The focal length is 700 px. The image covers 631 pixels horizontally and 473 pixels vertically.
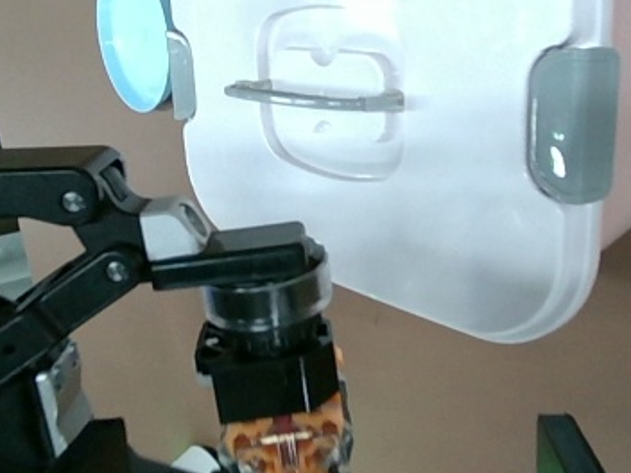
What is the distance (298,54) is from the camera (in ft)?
1.329

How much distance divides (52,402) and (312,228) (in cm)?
27.6

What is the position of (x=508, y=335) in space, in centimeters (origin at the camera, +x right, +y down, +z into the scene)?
(9.5, 4.9, 34.0)

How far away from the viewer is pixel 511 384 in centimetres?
54.5

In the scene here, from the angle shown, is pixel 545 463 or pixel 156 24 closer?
pixel 545 463

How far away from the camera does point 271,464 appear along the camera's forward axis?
186mm

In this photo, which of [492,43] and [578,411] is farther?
[578,411]

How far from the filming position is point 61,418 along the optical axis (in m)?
0.176

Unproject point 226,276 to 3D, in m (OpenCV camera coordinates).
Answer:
(-0.020, 0.009, 0.164)

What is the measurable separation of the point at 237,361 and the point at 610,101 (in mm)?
188

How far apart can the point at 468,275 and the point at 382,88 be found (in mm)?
107

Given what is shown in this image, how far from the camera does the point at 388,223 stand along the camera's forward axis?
38.5 cm

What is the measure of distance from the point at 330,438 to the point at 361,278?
0.232 m

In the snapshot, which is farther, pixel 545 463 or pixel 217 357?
pixel 217 357

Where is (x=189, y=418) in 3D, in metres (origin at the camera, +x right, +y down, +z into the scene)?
(-0.179, 0.260, 1.045)

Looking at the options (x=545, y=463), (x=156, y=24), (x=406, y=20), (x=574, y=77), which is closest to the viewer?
(x=545, y=463)

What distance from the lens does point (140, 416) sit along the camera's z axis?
1.195 m

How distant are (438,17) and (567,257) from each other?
126mm

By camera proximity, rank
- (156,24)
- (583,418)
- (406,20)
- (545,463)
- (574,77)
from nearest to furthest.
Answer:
1. (545,463)
2. (574,77)
3. (406,20)
4. (583,418)
5. (156,24)

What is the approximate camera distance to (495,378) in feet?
1.821

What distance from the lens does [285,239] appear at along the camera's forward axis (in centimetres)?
16.6

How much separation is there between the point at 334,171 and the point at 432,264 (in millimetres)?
89

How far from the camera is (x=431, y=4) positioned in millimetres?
317
